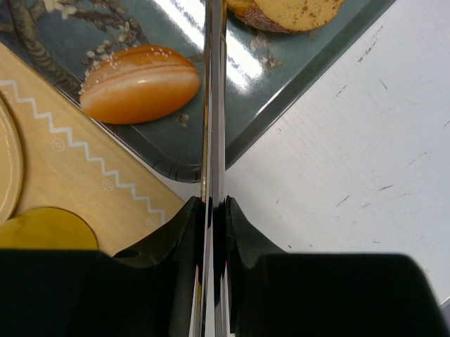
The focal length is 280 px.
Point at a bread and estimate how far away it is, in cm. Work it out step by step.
Pixel: (269, 15)
Edges: (236, 16), (334, 16)
Span in pixels = 334 - 236 = 98 px
True span ≈ 6.9 cm
Depth = focal length · true span / span in pixels = 280 · 6.9 / 98 = 19.7 cm
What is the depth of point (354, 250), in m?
0.285
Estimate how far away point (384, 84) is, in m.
0.238
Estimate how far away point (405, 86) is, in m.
0.240
